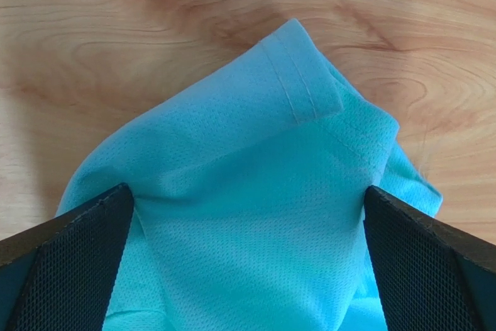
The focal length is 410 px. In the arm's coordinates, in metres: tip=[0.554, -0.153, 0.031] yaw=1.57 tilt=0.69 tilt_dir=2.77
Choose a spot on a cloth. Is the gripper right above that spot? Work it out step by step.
Cloth: pixel (249, 162)
Spot straight below the gripper: (245, 193)
Error right in the picture: about -0.001 m
Error up in the picture: about 0.014 m
Picture right, in the arm's axes = (cos(yaw), sin(yaw)) = (cos(1.57), sin(1.57)) = (0.001, 1.000)
Picture up, in the arm's axes = (-sin(yaw), cos(yaw)) = (-1.000, 0.001)
Move = error right * picture right + error up * picture up = -0.001 * (0.001, 1.000) + 0.014 * (-1.000, 0.001) = (-0.014, -0.001) m
Target = tip + move = (0.554, -0.153) + (-0.014, -0.001) = (0.540, -0.154) m
Length of the move = sqrt((-0.014)^2 + (-0.001)^2) = 0.014 m
Lined up (within 0.02 m)? 0.014 < 0.02, so yes
